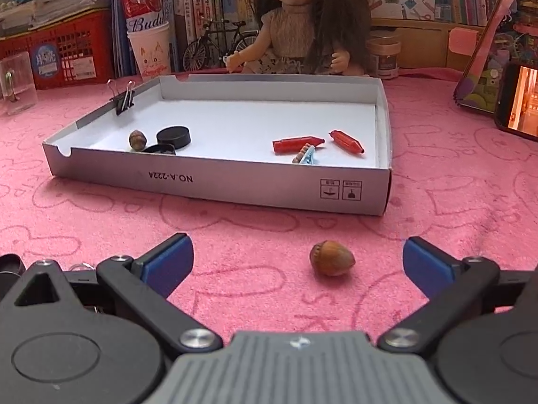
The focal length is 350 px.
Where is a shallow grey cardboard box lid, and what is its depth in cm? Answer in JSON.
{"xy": [221, 178], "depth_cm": 23.4}
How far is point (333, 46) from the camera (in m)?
0.48
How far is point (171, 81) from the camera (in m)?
0.46
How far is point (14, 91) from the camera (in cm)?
46.5
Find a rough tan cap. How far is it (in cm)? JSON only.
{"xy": [332, 258], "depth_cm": 17.7}
